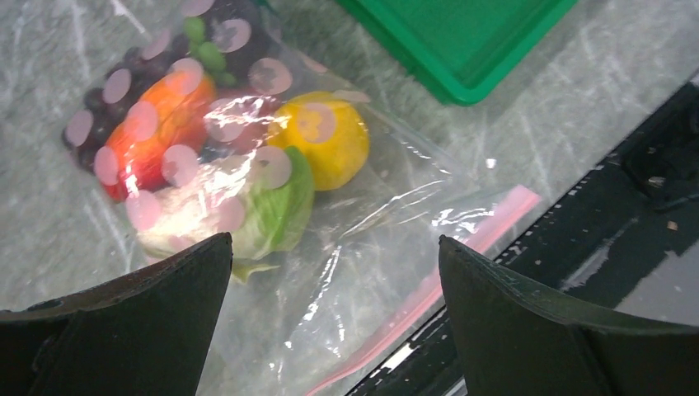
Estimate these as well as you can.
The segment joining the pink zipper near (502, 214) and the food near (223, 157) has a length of 6.7 inches.
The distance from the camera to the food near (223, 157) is 8.6 inches.
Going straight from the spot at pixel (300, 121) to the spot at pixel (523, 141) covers 9.6 inches.
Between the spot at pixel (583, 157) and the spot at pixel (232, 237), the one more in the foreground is the spot at pixel (232, 237).
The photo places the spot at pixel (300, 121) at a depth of 8.7 inches.
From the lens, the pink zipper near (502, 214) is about 8.2 inches away.
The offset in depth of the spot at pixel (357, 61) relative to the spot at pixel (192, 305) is 9.2 inches.
